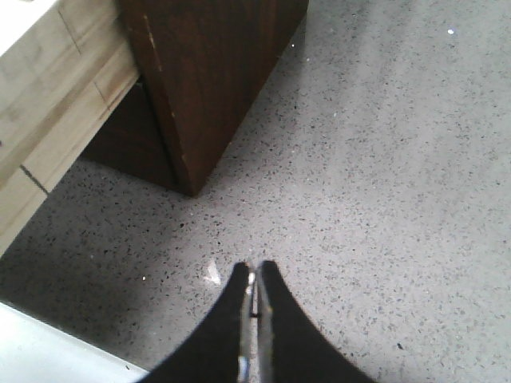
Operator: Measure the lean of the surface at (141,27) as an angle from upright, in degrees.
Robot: ~1°
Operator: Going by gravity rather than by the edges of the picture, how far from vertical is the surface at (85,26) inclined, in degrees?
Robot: ~2°
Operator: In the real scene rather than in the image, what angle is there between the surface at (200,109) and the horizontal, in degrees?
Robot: ~89°
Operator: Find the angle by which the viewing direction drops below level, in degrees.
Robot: ~59°
